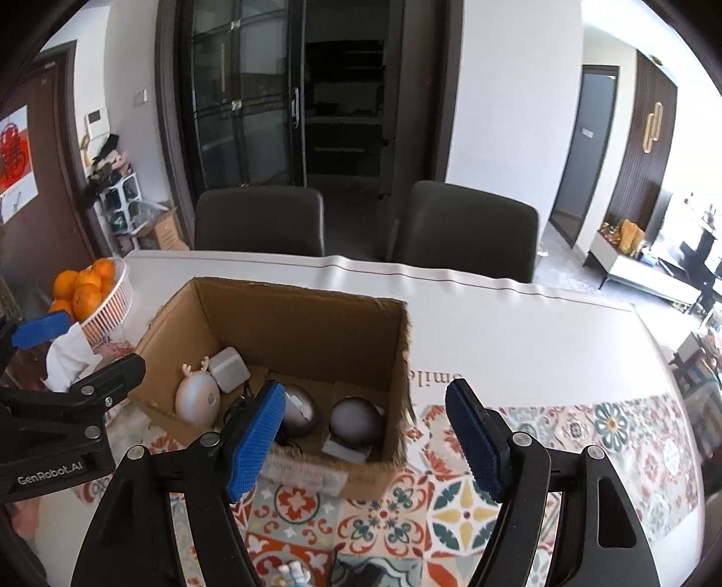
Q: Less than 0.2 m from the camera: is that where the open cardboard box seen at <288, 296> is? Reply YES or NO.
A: NO
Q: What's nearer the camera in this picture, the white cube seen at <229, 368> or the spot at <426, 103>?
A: the white cube seen at <229, 368>
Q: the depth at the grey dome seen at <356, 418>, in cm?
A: 26.9 cm
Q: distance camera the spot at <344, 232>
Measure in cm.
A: 208.0 cm
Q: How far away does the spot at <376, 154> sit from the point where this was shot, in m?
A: 2.809 m
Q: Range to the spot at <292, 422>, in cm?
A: 27.7 cm
